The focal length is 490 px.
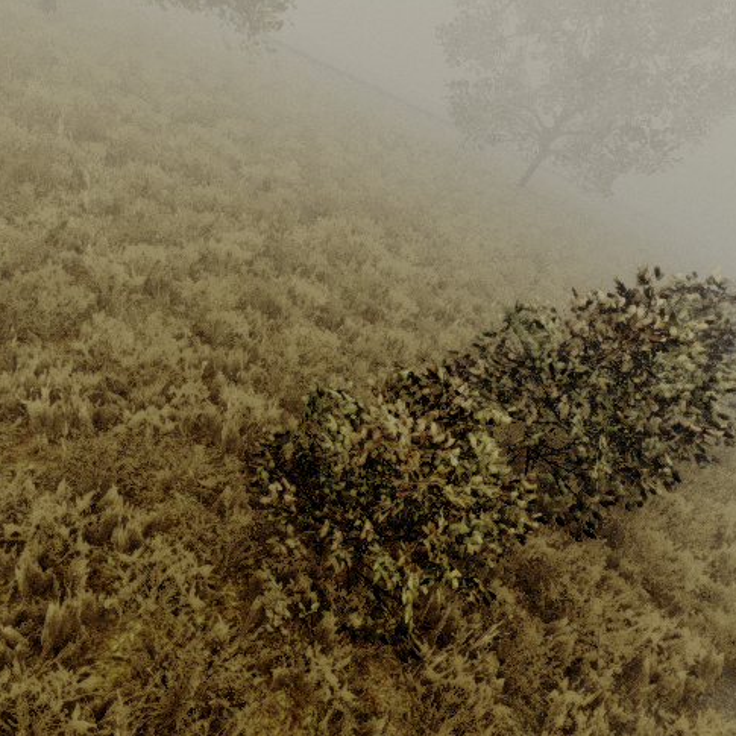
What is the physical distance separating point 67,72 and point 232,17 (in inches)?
280

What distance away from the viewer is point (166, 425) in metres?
4.52

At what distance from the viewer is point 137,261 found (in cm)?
646

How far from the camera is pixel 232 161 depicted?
37.4 ft

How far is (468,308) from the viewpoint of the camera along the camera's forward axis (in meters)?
9.44

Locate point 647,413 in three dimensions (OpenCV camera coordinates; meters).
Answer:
(2.80, 0.45, 4.63)

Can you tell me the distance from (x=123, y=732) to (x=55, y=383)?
278 centimetres

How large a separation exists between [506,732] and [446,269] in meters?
8.47

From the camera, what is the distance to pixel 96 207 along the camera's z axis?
7515mm

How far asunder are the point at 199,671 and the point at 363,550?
5.64 ft

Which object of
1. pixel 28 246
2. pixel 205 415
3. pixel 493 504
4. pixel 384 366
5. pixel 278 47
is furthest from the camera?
pixel 278 47

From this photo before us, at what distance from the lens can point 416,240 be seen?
40.8 ft

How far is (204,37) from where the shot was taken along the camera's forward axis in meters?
25.1

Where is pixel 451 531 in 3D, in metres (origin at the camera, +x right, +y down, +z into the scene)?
(0.56, 1.08, 3.16)

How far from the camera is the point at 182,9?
95.0 ft

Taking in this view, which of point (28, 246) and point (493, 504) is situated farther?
point (28, 246)

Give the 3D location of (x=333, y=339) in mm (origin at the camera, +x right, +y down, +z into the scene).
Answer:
(-444, -392, 6649)

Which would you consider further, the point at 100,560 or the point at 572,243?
the point at 572,243

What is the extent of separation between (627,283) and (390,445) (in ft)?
59.4

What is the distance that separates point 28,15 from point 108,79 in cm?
489

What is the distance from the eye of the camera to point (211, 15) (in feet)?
99.8

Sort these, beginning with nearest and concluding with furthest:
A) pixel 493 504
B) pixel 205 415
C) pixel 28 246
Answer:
1. pixel 493 504
2. pixel 205 415
3. pixel 28 246

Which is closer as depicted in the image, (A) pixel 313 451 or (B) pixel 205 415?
(A) pixel 313 451
